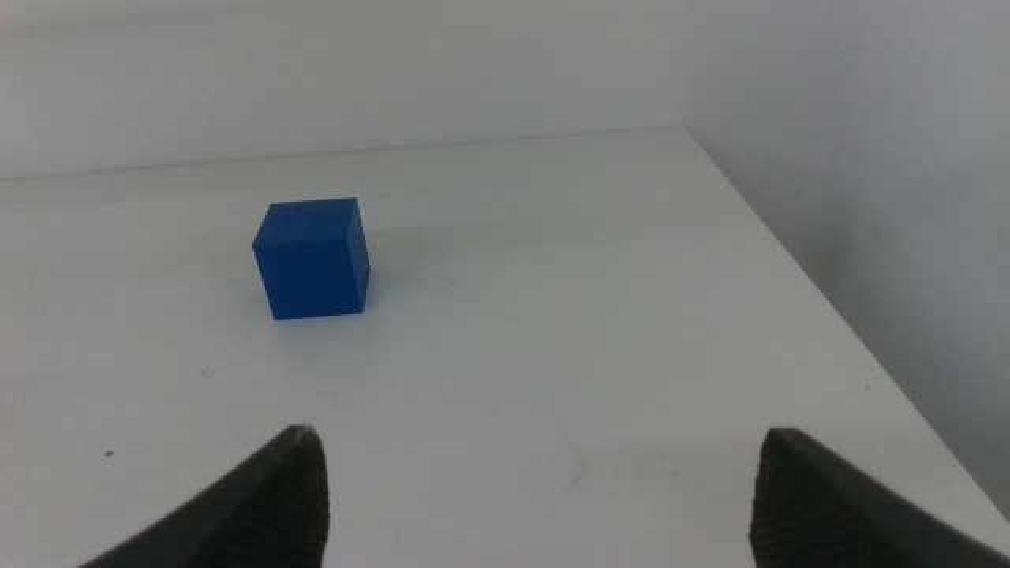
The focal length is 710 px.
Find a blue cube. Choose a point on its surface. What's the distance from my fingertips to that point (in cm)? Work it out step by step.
Where the fingertips would meet: pixel (538, 480), depth ≈ 11.9 cm
Blue cube: pixel (310, 257), depth ≈ 39.1 cm
Ahead = object depth − fingertip depth = 39.1 − 11.9 = 27.2 cm
Right of the fingertips ≈ -10.8 cm
Down from the fingertips ≈ -4.8 cm
Total distance = √(ahead² + right² + down²) = √(27.2² + (-10.8)² + (-4.8)²) = 29.7 cm
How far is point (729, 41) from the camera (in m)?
0.602
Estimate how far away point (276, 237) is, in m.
0.394
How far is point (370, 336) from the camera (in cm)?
39.7
